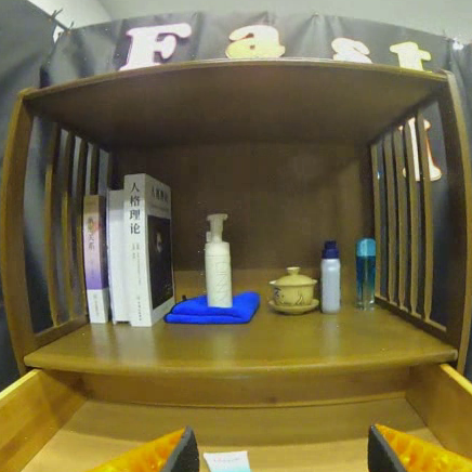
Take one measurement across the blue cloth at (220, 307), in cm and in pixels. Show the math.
True span ≈ 14.0 cm
Endpoints: (172, 309), (257, 307)
Apparent span = √((257 − 172)² + (309 − 307)²) = 85 px
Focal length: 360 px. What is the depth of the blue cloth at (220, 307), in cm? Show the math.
Depth = focal length × true span / apparent span = 360 × 14.0 / 85 = 59.3 cm
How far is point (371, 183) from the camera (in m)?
0.670
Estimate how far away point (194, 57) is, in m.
1.027
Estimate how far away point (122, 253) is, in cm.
51.5
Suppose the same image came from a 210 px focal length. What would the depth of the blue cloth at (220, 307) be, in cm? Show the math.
Depth = focal length × true span / apparent span = 210 × 14.0 / 85 = 34.6 cm
